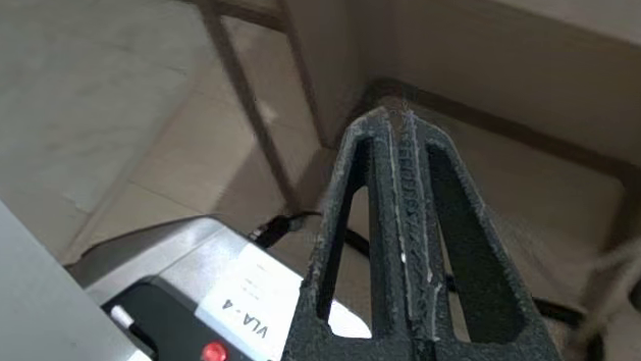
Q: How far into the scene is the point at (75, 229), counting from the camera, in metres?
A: 1.088m
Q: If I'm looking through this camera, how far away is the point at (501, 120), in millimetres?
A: 1009mm
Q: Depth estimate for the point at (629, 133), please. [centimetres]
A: 87.0cm
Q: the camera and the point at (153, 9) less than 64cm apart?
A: No
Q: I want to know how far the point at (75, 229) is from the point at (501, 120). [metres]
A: 0.708m
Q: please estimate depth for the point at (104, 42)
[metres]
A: 1.240m
